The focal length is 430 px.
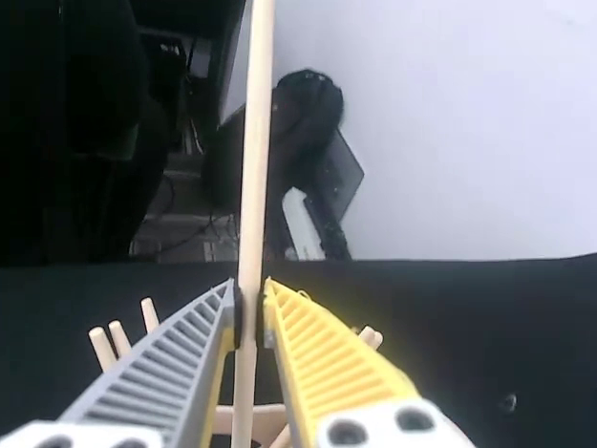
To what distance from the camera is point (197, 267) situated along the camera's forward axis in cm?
43.2

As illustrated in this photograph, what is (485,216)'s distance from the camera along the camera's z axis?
2.686ft

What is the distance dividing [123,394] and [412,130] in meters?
0.97

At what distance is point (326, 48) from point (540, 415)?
107.1 centimetres

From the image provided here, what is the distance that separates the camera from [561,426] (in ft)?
1.39

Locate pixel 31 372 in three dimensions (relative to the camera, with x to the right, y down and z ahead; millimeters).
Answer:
(-201, 112, 325)

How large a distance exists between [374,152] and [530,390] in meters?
0.73

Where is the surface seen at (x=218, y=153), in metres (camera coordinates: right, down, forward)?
(-0.252, -0.222, 1.355)

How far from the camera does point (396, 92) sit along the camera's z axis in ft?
3.33

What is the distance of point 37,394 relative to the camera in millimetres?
316

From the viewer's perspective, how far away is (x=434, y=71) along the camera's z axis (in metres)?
0.92

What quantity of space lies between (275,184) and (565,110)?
0.76 metres

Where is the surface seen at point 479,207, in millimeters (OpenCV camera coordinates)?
(342, -31, 829)

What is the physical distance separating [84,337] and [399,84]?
2.861 ft

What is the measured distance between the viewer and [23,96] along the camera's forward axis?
455 mm

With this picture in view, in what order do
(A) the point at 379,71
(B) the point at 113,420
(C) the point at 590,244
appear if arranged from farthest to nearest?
1. (A) the point at 379,71
2. (C) the point at 590,244
3. (B) the point at 113,420

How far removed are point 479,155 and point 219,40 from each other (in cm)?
100.9

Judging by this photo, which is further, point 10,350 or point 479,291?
point 479,291

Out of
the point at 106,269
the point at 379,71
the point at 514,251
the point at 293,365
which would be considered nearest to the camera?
the point at 293,365

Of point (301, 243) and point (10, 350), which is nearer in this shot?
point (10, 350)

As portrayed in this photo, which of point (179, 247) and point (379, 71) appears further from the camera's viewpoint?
point (179, 247)

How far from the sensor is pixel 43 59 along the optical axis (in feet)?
1.45

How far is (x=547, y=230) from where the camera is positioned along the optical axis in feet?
2.37
